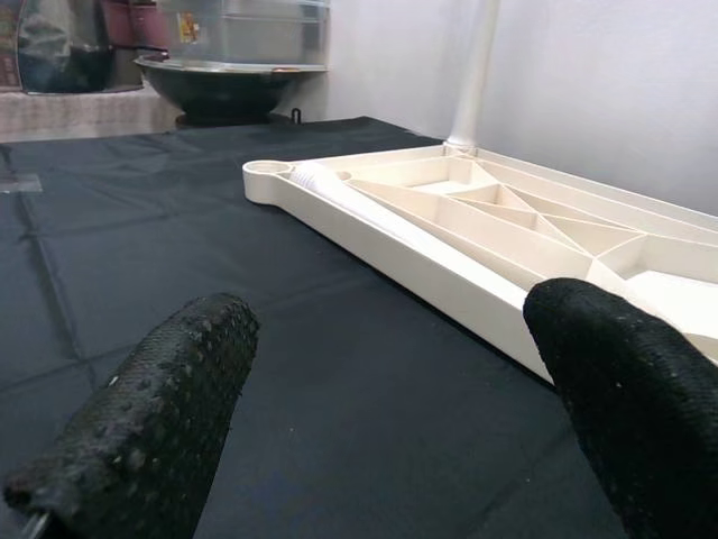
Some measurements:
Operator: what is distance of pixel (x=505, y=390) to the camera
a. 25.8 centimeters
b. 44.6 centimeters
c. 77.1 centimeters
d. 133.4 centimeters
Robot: a
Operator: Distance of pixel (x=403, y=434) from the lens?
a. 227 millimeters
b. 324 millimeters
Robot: a
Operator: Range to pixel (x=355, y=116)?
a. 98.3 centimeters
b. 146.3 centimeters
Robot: a
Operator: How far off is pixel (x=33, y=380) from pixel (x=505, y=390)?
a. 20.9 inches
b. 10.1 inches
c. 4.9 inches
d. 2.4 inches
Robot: b
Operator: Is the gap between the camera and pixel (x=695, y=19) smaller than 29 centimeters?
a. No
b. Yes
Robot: a
